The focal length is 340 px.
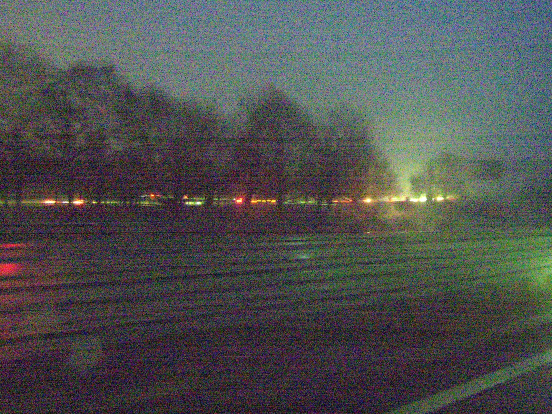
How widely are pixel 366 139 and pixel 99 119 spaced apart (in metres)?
22.9

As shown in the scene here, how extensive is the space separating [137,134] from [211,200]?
111 ft

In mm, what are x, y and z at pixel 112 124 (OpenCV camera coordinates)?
(-11220, -5498, 23966)

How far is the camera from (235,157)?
24.3 metres

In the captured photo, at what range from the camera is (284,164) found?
39123mm

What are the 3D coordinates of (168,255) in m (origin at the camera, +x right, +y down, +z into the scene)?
(-0.81, 0.36, 2.61)

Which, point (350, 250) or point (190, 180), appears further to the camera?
point (190, 180)

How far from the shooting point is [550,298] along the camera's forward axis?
210 inches

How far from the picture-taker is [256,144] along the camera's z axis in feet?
116

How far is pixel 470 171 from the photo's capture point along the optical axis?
43.7 metres

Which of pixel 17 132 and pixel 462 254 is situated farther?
pixel 17 132

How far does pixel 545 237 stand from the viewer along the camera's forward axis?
220 inches

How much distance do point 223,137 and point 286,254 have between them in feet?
74.3

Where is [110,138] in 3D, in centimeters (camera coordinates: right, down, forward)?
(-1196, -476, 2518)

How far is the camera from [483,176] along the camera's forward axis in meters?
43.2

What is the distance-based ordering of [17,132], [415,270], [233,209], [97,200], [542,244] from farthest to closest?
[233,209]
[97,200]
[17,132]
[542,244]
[415,270]

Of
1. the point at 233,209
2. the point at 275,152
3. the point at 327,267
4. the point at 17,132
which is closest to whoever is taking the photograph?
the point at 327,267

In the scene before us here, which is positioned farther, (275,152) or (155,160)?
(275,152)

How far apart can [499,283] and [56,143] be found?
28491mm

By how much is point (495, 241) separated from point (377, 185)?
25899mm

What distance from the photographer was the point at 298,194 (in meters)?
40.8

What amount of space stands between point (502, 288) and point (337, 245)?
3756 mm

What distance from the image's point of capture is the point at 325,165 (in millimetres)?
30287
